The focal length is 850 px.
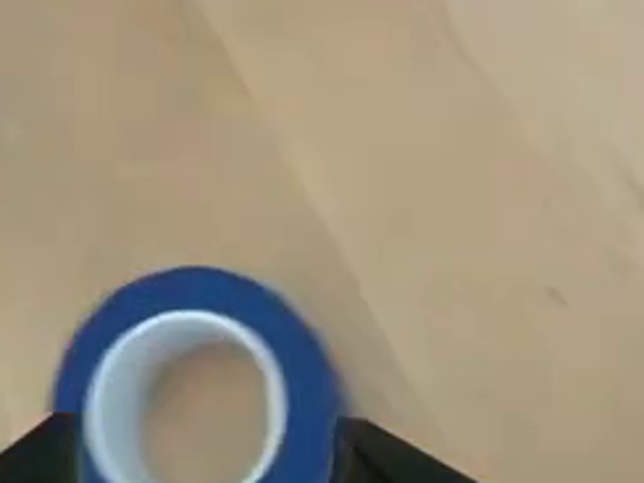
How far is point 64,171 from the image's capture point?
0.734 feet

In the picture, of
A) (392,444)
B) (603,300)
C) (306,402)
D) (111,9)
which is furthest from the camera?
(111,9)

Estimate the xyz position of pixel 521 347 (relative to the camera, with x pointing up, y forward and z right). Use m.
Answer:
(-0.022, 0.188, 0.040)

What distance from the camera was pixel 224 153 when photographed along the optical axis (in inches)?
8.49

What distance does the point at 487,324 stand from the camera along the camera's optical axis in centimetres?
19.1

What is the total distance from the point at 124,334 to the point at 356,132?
0.074 metres

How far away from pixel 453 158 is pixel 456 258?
0.023m

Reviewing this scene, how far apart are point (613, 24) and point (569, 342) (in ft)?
0.235

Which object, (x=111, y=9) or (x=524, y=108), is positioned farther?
(x=111, y=9)

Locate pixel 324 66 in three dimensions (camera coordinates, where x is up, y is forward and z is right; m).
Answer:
(0.043, 0.218, 0.000)

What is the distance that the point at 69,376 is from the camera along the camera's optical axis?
0.178 metres

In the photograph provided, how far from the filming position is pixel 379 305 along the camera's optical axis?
7.74 inches

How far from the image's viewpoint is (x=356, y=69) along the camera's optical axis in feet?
0.709

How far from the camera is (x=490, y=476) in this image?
18.1cm

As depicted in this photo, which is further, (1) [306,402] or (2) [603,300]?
(2) [603,300]

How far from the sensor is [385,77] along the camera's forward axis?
0.702ft

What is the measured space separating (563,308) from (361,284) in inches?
1.63

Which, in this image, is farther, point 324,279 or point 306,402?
point 324,279

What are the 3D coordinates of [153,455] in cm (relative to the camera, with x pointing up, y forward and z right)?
(-5.0, 19.5, -3.9)

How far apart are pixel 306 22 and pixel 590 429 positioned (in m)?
0.116

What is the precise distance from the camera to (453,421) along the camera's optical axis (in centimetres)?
18.6

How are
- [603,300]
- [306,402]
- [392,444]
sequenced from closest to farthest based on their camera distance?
[392,444] → [306,402] → [603,300]
